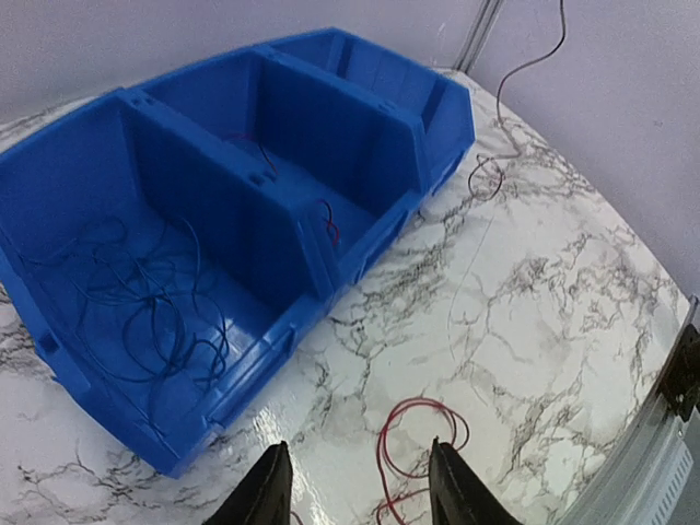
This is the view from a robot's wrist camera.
Question: Determine if the end effector, advanced 19 in along its pointing direction, would still be short of the blue bin @ [193, 216].
Answer: No.

Question: For alignment with the blue bin @ [193, 216], what lateral step should the arm take in inches?
Answer: 5.1 in to the left.

